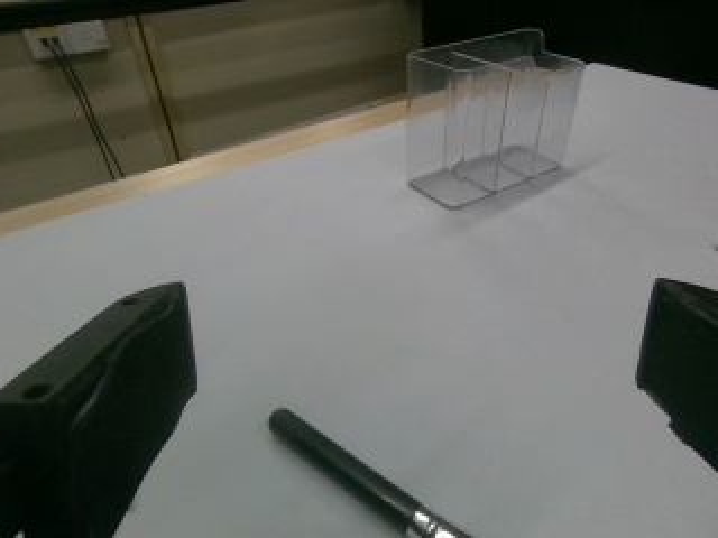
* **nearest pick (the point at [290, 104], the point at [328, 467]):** The point at [328, 467].
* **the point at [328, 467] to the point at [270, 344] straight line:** 85 mm.
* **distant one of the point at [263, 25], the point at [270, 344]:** The point at [263, 25].
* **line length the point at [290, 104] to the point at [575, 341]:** 1513 mm.
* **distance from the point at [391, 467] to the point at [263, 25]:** 1505 mm.
